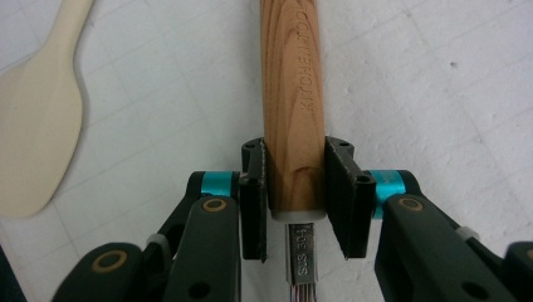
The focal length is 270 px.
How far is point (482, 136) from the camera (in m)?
0.109
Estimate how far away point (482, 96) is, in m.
0.110
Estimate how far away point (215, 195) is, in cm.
6.9
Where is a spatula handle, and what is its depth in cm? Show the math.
Pixel: (293, 110)
Endpoints: (264, 112), (322, 109)
Size in pixels = √((322 - 264)² + (112 - 109)²) = 58 px
Physical size ≈ 1.8 cm
Distance = focal length · physical size / size in pixels = 270 · 1.8 / 58 = 8.4 cm
